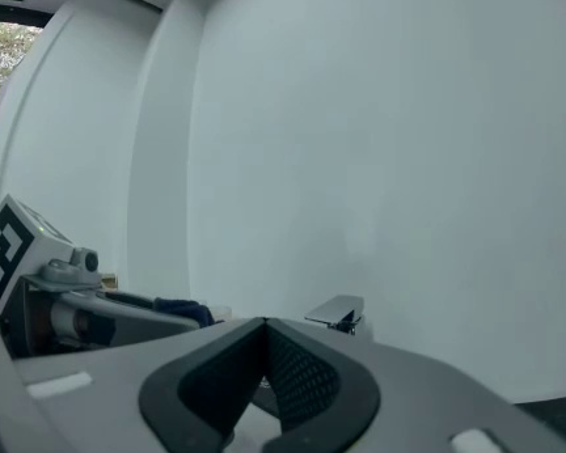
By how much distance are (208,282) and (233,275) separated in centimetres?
11.5

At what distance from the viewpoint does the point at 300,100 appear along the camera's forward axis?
1.251ft

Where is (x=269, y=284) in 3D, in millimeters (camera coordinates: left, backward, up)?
(28, -408, -124)

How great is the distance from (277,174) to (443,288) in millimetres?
353

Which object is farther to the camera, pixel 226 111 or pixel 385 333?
pixel 226 111

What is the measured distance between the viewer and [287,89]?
0.40m

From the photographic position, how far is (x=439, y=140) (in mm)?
236

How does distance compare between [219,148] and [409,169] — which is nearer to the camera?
[409,169]

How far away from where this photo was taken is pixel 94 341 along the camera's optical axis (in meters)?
0.08

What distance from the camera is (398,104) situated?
0.884 ft

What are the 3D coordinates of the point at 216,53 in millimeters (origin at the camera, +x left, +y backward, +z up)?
(248, -604, 690)

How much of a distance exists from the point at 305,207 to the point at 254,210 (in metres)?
0.13

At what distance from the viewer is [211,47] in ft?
2.08

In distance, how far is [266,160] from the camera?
0.43m

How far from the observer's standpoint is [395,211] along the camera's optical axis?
27.6 cm

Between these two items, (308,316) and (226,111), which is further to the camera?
(226,111)

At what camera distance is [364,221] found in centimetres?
30.3

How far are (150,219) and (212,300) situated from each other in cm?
31.0

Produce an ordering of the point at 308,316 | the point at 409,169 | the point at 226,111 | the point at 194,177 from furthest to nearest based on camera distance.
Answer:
the point at 194,177 → the point at 226,111 → the point at 409,169 → the point at 308,316

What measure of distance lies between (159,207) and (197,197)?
0.13 metres

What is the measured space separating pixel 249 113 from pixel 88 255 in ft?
1.57

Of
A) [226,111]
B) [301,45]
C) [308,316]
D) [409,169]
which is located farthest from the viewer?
[226,111]

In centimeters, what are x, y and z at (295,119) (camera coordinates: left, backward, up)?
(-2.9, -38.7, 22.5)
